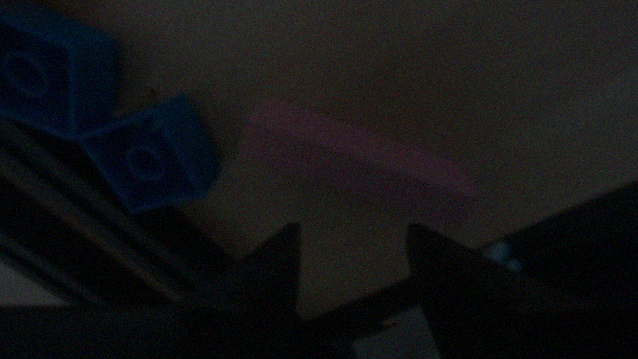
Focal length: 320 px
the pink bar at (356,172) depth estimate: 4.0 in
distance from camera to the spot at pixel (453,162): 4.6 in
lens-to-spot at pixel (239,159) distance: 5.0 in
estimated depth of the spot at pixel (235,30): 4.1 in
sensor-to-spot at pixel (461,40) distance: 3.8 in
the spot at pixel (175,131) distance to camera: 4.0 in
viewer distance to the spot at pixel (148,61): 4.4 in
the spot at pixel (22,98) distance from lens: 4.0 in
